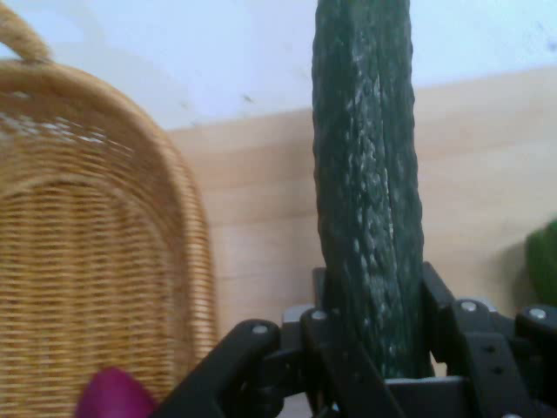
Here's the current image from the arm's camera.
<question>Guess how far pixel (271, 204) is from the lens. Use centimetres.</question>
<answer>The estimated depth of pixel (271, 204) from the camera is 31 centimetres.</answer>
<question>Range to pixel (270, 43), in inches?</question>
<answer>Pixel (270, 43) is at a depth of 15 inches.</answer>
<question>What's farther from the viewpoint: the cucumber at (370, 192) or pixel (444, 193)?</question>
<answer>In this photo, of the cucumber at (370, 192) and pixel (444, 193), the more distant one is pixel (444, 193).</answer>
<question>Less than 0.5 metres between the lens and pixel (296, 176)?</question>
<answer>yes</answer>
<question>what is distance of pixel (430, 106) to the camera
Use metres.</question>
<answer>The camera sees pixel (430, 106) at a depth of 0.31 metres.</answer>
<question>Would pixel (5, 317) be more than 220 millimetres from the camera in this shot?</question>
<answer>yes</answer>
